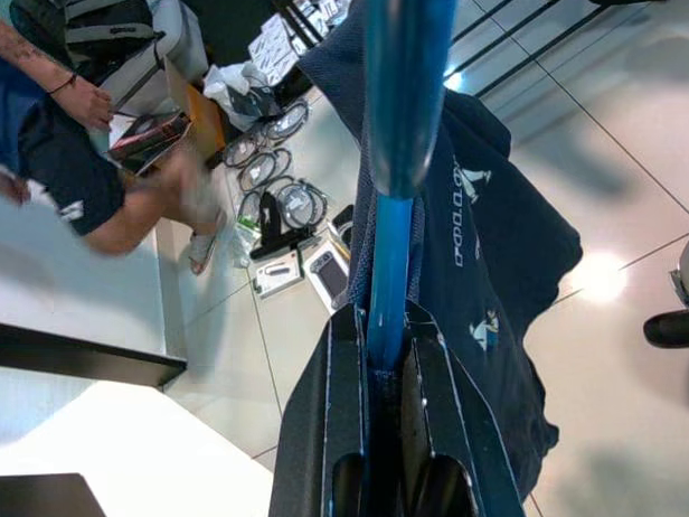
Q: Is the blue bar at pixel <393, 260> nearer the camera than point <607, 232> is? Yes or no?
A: yes
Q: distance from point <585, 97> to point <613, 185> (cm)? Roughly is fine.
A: approximately 24 cm
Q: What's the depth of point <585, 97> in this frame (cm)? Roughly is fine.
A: approximately 104 cm
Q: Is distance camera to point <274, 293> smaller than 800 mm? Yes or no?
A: no
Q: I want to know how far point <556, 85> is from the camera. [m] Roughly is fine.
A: approximately 1.09 m
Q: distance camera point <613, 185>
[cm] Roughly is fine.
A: approximately 94 cm
